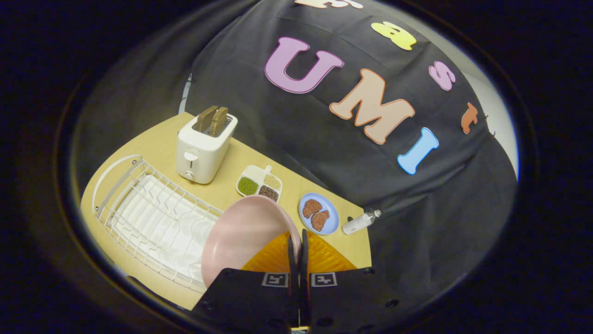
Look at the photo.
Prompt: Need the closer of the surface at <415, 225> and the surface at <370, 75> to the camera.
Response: surface at <370, 75>

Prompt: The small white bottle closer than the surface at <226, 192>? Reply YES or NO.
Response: NO.

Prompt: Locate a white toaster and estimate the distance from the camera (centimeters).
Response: <204, 148>, 33.1 centimetres

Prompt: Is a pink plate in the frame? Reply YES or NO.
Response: YES.

